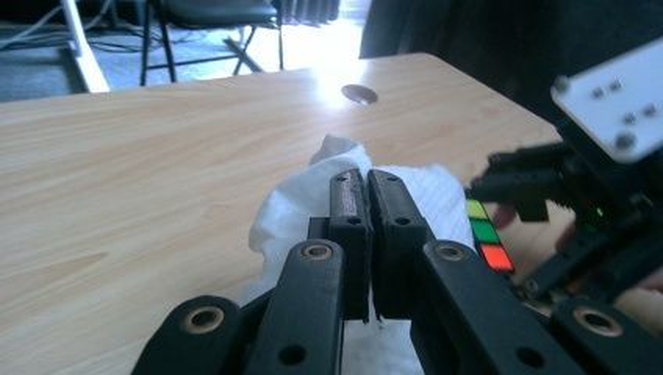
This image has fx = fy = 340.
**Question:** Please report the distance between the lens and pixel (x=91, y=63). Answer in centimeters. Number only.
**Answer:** 145.0

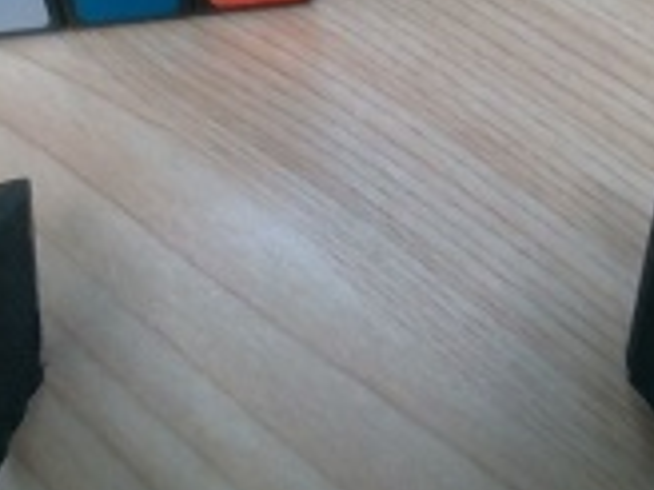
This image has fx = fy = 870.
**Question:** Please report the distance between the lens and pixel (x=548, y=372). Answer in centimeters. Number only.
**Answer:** 10.7

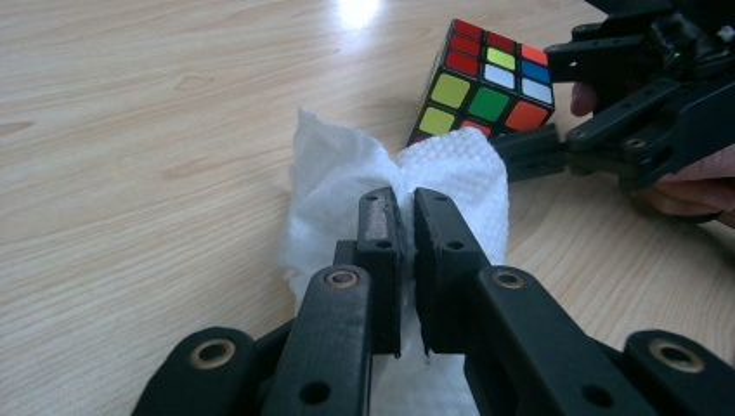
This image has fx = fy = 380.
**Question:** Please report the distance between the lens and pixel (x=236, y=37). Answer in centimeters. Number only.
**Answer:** 24.2

